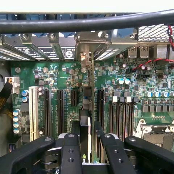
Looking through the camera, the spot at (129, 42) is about 11 cm away.
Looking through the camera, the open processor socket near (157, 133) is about 24 cm away.
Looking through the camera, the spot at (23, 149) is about 9 cm away.
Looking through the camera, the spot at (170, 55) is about 20 cm away.
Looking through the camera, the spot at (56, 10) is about 6 cm away.
